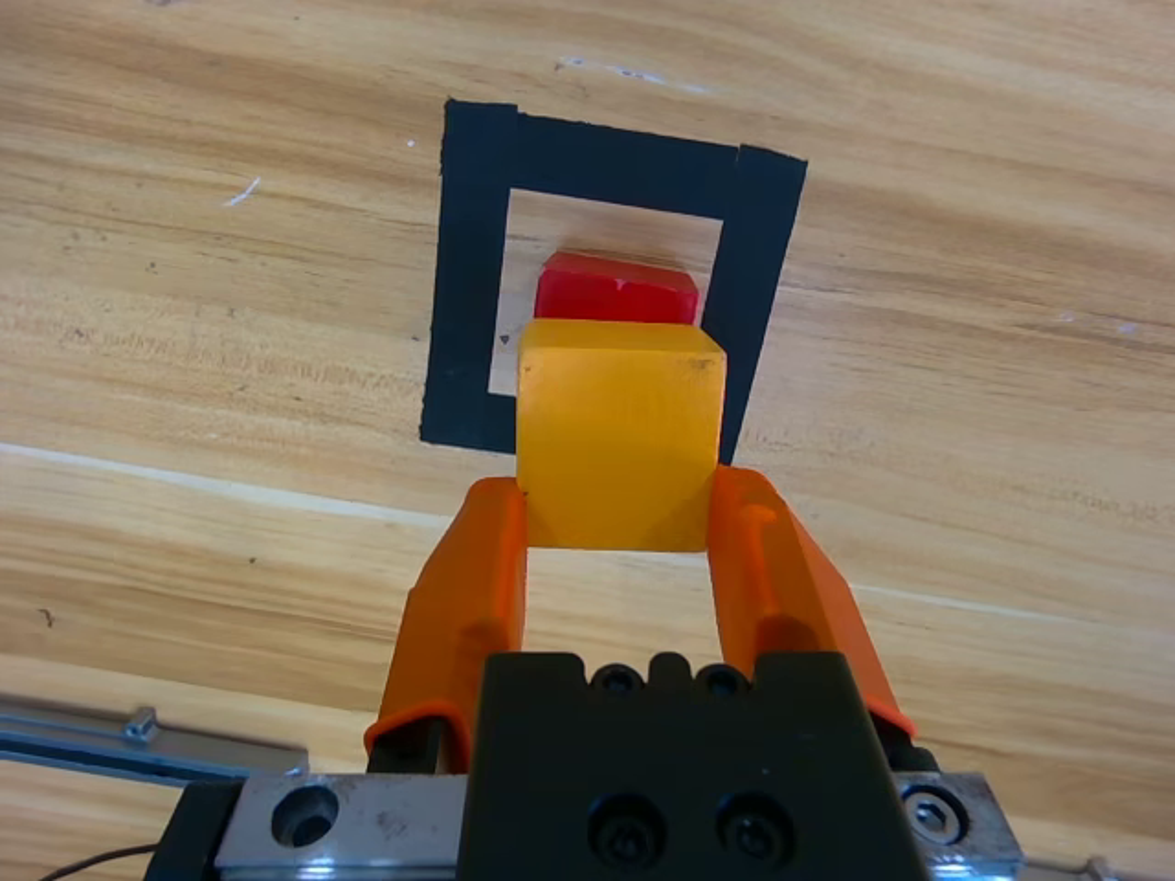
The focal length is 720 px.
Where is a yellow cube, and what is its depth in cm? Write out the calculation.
Position in the image: (617, 395)
Edge pixels: (518, 432), (718, 438)
Apparent size = √((718 - 518)² + (438 - 432)²) = 200 px
Real size ≈ 4.0 cm
Distance = focal length × real size / apparent size = 720 × 4.0 / 200 = 14.4 cm
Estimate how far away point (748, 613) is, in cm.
11.1
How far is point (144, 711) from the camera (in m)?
0.284
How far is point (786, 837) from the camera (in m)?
0.065
